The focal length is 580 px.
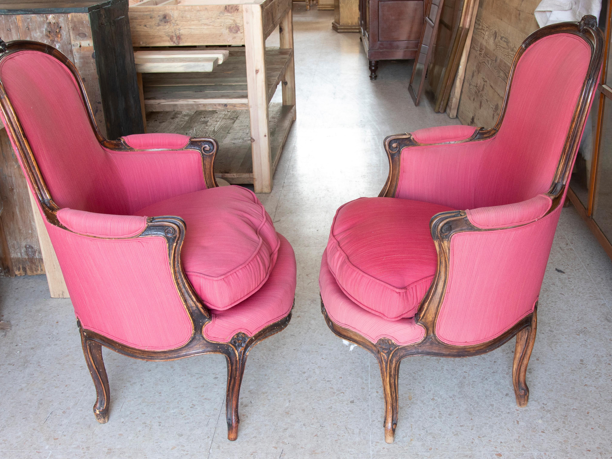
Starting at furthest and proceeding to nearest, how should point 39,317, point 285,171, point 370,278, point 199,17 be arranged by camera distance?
point 285,171 → point 199,17 → point 39,317 → point 370,278

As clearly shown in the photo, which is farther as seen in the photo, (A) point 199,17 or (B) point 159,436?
(A) point 199,17

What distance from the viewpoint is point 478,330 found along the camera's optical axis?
1.47 meters

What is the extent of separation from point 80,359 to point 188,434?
531 mm

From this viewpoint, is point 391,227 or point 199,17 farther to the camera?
point 199,17

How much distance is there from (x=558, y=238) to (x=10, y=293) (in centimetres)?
229

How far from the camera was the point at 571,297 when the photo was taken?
2.16 metres

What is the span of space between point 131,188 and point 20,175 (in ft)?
2.03

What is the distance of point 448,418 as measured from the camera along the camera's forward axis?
5.41 ft

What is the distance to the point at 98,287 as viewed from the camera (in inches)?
57.1

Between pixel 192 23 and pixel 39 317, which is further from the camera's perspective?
pixel 192 23

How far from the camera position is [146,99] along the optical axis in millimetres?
2943

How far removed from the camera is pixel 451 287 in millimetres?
1376

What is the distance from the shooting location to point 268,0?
9.37ft

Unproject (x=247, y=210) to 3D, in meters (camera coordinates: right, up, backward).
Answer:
(-0.18, 0.06, -1.75)

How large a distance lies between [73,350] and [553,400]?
1.53m

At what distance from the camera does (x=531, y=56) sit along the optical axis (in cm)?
164

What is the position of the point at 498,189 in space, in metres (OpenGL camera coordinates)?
(0.58, 0.12, -1.74)

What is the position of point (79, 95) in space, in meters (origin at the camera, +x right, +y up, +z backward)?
(-0.67, 0.40, -1.69)

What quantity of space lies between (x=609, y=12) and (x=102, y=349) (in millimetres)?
2123

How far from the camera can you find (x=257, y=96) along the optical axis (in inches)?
112

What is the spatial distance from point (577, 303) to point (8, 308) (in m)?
2.11

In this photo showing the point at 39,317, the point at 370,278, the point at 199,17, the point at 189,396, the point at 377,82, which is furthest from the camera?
the point at 377,82
